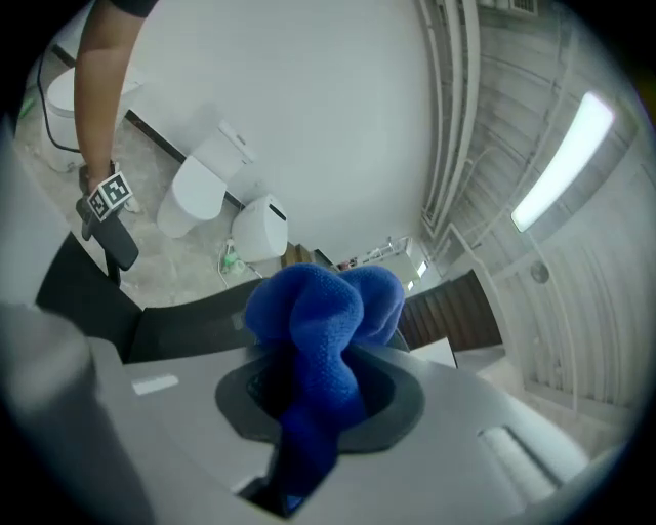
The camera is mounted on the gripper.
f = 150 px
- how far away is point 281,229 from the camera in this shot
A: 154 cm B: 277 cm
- A
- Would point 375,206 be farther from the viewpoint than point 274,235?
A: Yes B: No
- A
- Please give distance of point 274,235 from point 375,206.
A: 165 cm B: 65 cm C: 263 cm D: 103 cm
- A
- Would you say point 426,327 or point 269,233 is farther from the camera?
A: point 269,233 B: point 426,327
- B
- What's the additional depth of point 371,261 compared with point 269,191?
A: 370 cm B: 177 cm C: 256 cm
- C
